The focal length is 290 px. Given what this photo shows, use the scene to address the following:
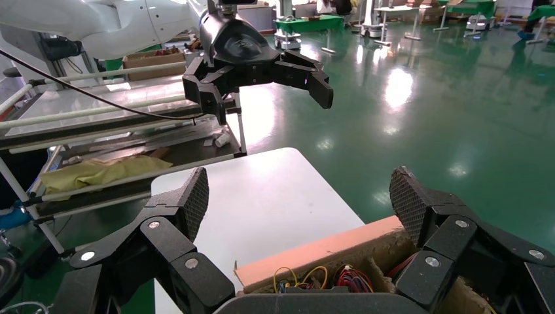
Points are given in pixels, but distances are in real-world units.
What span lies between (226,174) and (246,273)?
646 millimetres

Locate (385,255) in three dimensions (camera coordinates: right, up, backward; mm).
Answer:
(167, -151, -450)

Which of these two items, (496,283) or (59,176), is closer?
(496,283)

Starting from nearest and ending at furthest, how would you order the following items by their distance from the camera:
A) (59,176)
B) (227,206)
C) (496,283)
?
(496,283) → (227,206) → (59,176)

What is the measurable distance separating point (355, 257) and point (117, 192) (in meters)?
1.485

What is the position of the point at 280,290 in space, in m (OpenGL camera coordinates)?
(0.001, -0.181, -0.395)

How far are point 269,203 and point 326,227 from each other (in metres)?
0.196

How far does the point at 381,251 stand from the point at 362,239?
0.124 ft

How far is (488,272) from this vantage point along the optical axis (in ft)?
0.306

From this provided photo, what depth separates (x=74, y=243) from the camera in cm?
174.1

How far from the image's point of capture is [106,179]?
1487mm

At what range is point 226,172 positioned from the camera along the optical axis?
1048mm

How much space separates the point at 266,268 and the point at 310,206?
47.9 cm

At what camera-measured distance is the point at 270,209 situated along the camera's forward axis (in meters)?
0.876

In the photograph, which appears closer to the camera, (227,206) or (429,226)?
(429,226)

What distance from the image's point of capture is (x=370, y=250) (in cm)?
44.0

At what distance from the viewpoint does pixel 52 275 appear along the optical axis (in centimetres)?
158.1

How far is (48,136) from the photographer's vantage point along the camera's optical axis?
122.8 cm

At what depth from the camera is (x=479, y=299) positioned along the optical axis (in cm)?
37.8

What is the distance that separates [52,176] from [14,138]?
10.64 inches

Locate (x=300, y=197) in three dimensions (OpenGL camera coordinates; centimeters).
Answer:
(6.8, -12.1, -91.8)

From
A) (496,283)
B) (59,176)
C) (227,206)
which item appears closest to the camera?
(496,283)
